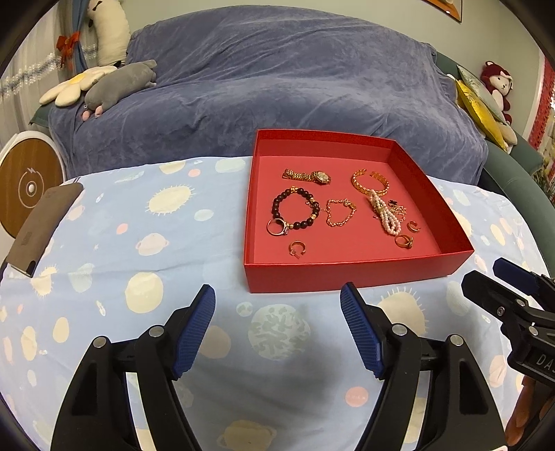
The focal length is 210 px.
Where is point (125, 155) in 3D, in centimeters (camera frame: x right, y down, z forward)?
(-62.7, -32.0, 67.0)

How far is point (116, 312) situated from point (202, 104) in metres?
0.71

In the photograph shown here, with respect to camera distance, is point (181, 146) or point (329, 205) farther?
point (181, 146)

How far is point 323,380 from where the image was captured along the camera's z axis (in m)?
0.14

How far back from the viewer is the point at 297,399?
129 mm

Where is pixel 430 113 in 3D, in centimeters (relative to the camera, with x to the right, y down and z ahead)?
(71.0, -56.3, 70.1)

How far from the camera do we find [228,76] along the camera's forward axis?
2.613 ft

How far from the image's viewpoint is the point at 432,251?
22.2cm

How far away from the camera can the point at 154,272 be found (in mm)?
192

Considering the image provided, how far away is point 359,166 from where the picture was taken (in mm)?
331

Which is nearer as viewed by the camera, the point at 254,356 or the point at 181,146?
the point at 254,356

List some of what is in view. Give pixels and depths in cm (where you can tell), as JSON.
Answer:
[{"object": "thin gold chain", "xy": [341, 212]}, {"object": "dark bead bracelet", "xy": [296, 212]}, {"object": "gold watch", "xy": [307, 175], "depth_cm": 30.1}, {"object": "gold bangle", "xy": [369, 181]}, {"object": "red open box", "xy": [350, 276]}, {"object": "brown flat case", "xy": [42, 229]}]

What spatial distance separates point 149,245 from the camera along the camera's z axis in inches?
8.41

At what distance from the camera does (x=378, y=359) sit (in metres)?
0.06

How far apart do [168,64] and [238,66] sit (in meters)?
0.48

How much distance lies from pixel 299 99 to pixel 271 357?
0.74m

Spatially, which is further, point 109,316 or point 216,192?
point 216,192

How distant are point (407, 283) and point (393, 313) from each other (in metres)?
0.04
